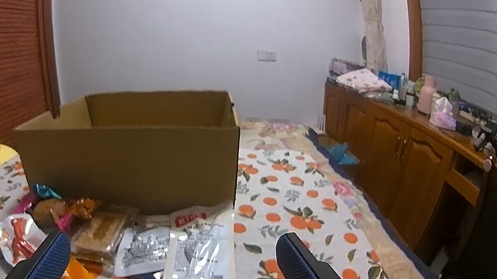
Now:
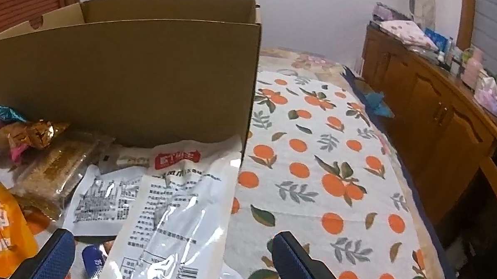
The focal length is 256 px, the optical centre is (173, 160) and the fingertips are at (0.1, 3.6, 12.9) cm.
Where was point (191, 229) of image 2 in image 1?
[213, 255]
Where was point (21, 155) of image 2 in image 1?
[69, 224]
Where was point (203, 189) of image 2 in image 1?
[215, 232]
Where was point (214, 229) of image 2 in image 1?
[226, 255]
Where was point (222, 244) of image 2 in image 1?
[233, 264]
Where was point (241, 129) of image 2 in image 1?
[231, 196]
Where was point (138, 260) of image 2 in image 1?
[186, 276]
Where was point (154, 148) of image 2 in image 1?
[172, 213]
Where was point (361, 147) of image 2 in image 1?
[318, 194]
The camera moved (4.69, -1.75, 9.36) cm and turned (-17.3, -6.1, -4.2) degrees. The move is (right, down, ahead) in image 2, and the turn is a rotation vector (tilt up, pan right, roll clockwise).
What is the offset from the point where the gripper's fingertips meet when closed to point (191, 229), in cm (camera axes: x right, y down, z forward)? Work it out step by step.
In image 1: (213, 255)
Lens distortion: too large to triangulate
Depth ~ 13.9 cm
Right of the camera ~ 1.0 cm
Down from the camera ~ 3.9 cm
From the fingertips = (right, down, depth) - fingertips = (1.0, 3.9, 13.9) - (0.1, 3.6, 12.9) = (0.9, 0.3, 1.0) cm
Between the fingers? maybe
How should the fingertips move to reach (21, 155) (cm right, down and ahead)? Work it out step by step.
In image 1: (69, 224)
Lens distortion: too large to triangulate
Depth ~ 21.1 cm
Right of the camera ~ -14.3 cm
Down from the camera ~ -0.4 cm
From the fingertips = (right, down, depth) - fingertips = (-14.3, -0.4, 21.1) - (0.1, 3.6, 12.9) = (-14.4, -4.0, 8.2) cm
Between the fingers? no
